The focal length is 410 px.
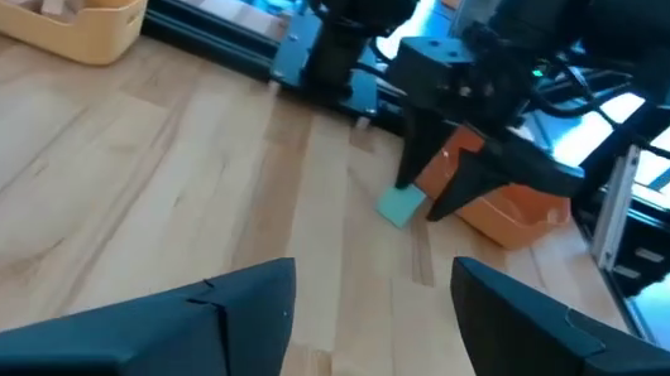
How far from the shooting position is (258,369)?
0.072 m

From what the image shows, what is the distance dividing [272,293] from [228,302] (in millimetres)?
16

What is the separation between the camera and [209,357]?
0.058 meters

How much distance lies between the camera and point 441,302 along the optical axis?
0.333m

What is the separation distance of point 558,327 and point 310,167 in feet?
1.092

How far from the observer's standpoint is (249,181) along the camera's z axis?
345mm

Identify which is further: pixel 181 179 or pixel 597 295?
pixel 597 295

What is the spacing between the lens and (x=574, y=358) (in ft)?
0.190

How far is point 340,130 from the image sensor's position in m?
0.456

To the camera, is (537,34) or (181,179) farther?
(181,179)

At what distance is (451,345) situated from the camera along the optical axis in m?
0.305

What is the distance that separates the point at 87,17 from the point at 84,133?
10.1cm

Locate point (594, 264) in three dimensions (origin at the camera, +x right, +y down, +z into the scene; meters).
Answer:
(0.303, 0.089, 0.470)

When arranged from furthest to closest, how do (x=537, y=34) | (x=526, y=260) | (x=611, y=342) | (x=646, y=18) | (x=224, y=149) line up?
(x=526, y=260)
(x=224, y=149)
(x=537, y=34)
(x=646, y=18)
(x=611, y=342)

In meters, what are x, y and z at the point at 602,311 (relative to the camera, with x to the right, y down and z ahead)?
(0.275, 0.127, 0.412)

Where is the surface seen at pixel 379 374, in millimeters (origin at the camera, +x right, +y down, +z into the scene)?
(30, 124, 265)

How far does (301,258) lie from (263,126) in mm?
156

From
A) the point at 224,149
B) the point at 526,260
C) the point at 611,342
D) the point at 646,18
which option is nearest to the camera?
the point at 611,342

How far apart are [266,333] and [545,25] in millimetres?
281

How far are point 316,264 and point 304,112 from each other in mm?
200

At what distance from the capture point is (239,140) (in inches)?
14.81

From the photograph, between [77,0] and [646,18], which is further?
[77,0]

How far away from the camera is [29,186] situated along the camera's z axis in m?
0.262
